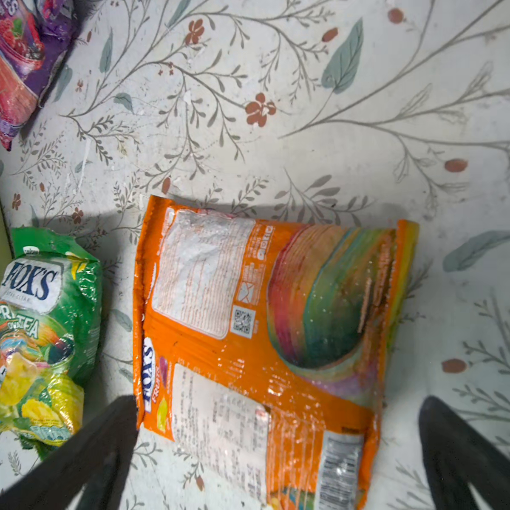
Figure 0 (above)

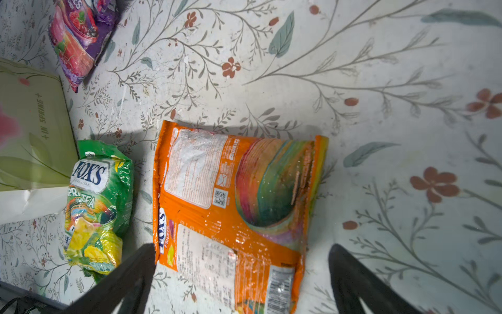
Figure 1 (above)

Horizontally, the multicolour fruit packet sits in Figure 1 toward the left.
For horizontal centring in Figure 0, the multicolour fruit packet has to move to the right.
